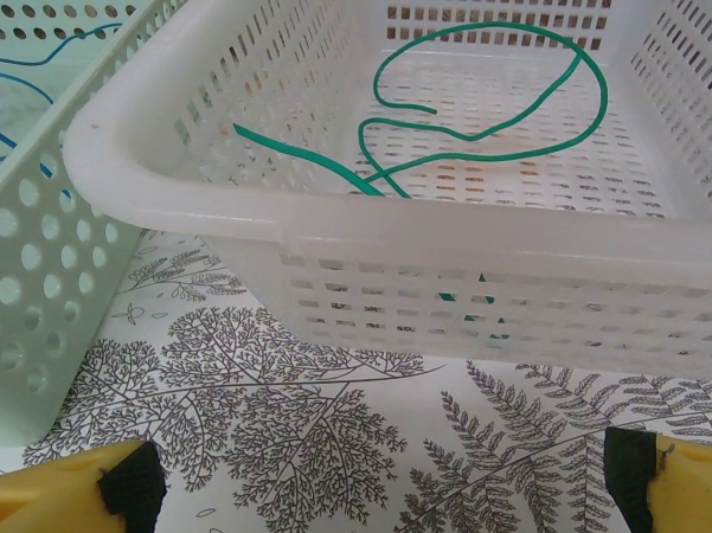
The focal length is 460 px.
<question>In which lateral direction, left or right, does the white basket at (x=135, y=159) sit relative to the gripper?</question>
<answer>Left</answer>
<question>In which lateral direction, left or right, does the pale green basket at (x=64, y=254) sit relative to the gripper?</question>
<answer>Left</answer>
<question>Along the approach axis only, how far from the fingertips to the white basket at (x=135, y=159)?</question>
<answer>3.8 cm</answer>
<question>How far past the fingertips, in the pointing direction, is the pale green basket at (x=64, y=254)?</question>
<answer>8.9 cm</answer>
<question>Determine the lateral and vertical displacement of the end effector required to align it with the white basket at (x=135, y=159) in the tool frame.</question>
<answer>Left: 5.7 cm, then up: 5.3 cm</answer>
